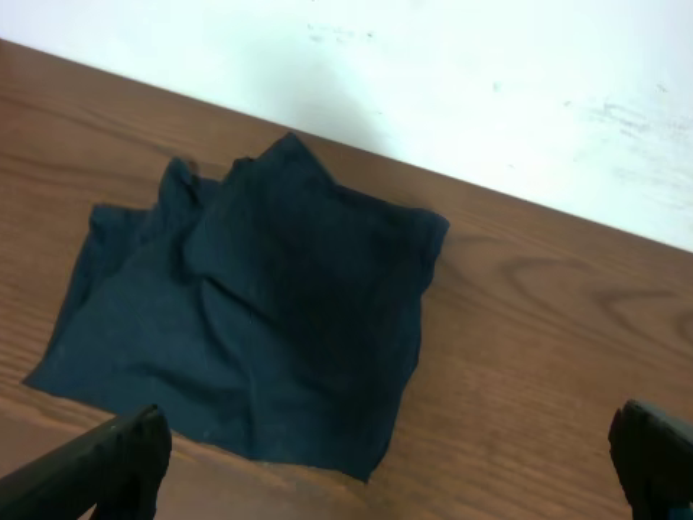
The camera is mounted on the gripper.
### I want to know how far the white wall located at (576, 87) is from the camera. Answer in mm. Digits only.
396

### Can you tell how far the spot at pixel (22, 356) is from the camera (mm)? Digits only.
403

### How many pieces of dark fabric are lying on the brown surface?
There is one piece of dark fabric.

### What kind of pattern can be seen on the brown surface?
Wood grain

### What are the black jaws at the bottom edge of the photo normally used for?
Gripping and picking up objects

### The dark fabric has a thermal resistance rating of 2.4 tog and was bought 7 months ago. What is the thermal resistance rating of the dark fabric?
The dark fabric's thermal resistance rating is 2.4 tog.

